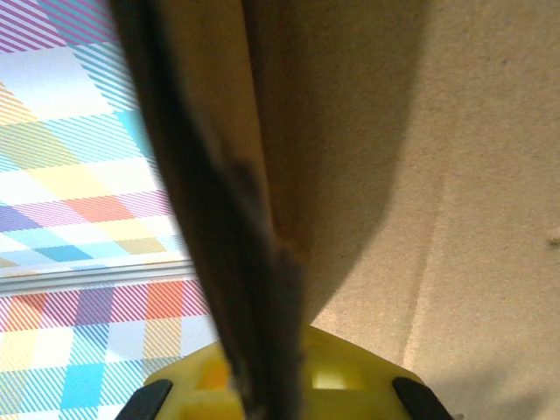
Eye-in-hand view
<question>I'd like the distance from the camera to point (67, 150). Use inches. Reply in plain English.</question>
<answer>About 17.4 inches from the camera.</answer>
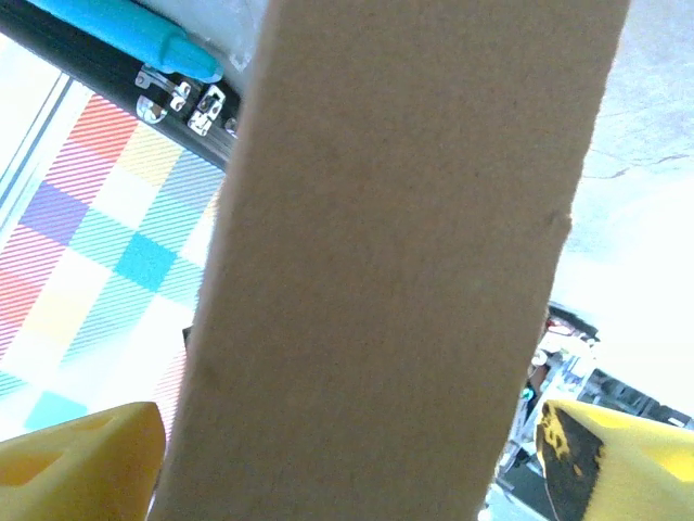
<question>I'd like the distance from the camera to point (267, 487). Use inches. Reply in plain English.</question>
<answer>About 2.5 inches from the camera.</answer>
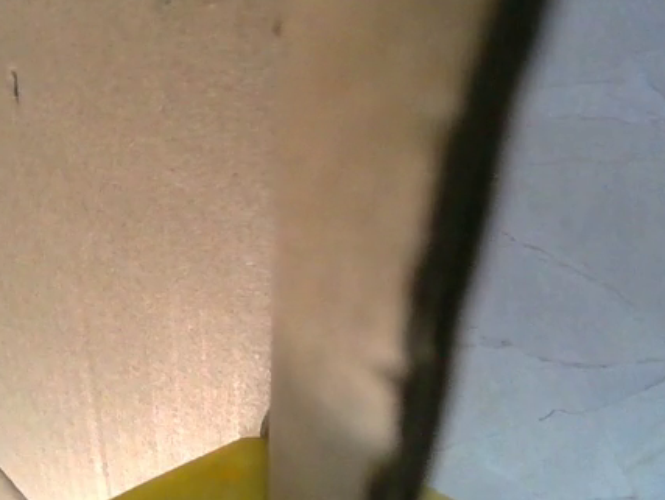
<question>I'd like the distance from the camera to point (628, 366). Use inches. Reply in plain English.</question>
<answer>About 12.3 inches from the camera.</answer>
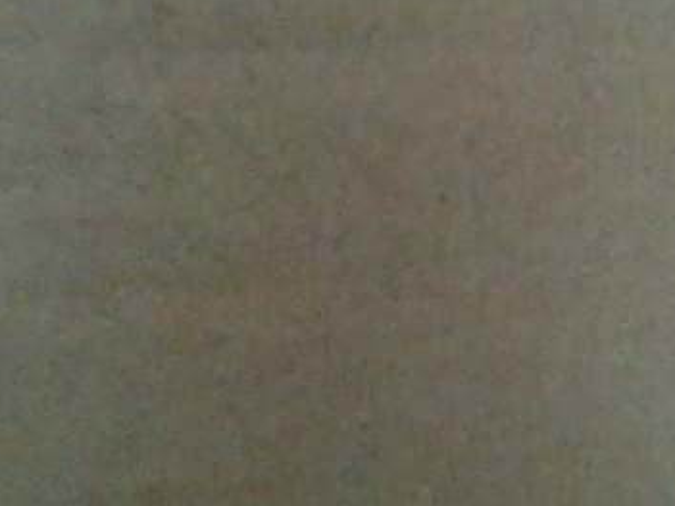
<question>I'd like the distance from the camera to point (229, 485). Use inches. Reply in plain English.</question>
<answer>About 2.1 inches from the camera.</answer>
